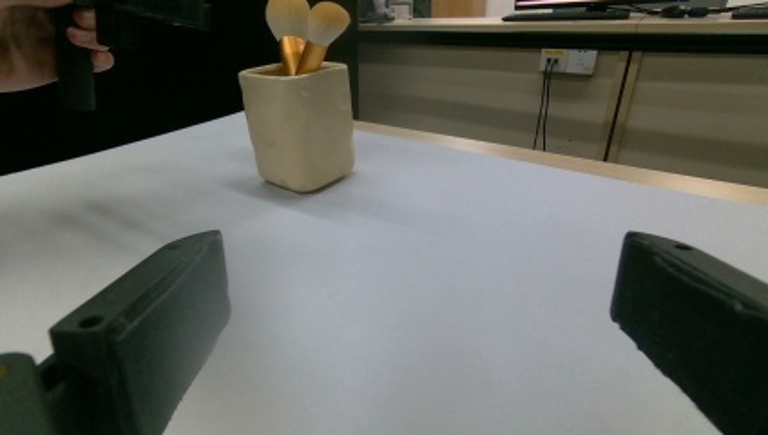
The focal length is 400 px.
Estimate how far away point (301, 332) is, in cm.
22.0
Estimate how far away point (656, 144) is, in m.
1.267
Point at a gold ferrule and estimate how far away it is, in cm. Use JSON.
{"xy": [312, 55], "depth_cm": 38.2}
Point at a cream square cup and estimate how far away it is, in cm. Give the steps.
Position in the image: (297, 104)
Endpoints: (294, 77), (303, 191)
Size in pixels = √((303 − 294)² + (191 − 77)²) = 114 px
Actual size ≈ 10.2 cm
Distance = focal length × actual size ÷ size in pixels = 400 × 10.2 ÷ 114 = 35.8 cm
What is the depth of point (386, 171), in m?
0.419
